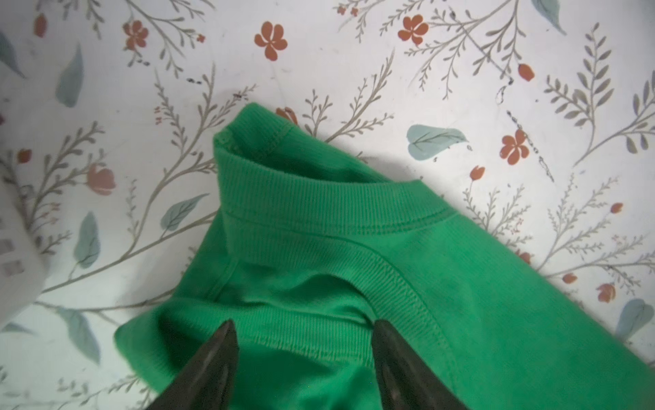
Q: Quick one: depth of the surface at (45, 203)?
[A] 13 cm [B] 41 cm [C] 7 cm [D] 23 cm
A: [A] 13 cm
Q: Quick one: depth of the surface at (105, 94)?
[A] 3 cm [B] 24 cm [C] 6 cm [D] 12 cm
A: [D] 12 cm
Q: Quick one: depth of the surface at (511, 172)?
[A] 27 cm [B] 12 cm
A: [B] 12 cm
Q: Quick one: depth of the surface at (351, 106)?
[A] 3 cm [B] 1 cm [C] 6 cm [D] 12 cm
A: [D] 12 cm
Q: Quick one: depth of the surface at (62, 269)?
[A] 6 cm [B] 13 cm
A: [B] 13 cm
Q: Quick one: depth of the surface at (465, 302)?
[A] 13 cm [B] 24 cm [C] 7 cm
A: [A] 13 cm
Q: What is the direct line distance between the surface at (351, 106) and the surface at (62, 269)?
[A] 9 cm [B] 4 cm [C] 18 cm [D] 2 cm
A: [C] 18 cm
